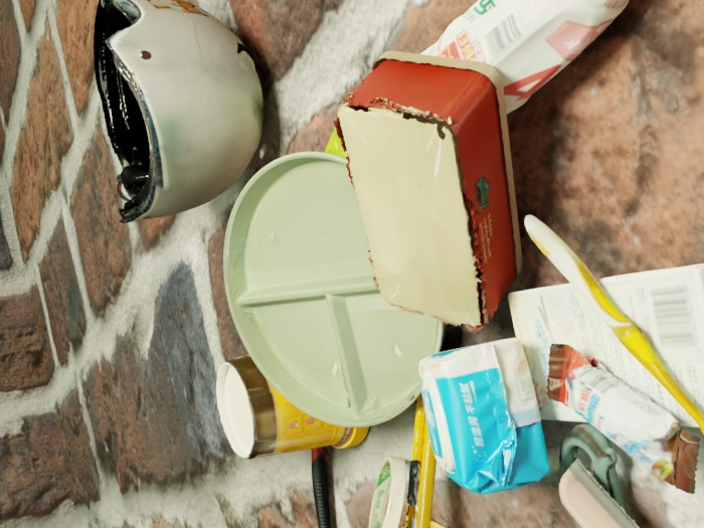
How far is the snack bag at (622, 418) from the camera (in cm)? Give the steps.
Opposite edges: (548, 366), (696, 466)
Real size ≈ 9.8 cm
Apparent size = √((696 - 548)² + (466 - 366)²) = 179 px
Focal length ≈ 920 px
Distance = focal length × real size / apparent size = 920 × 9.8 / 179 = 50.4 cm
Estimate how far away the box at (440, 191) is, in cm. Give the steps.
Opposite edges: (415, 53), (445, 323)
Real size ≈ 16.9 cm
Apparent size = √((445 - 415)² + (323 - 53)²) = 272 px
Distance = focal length × real size / apparent size = 920 × 16.9 / 272 = 57.2 cm
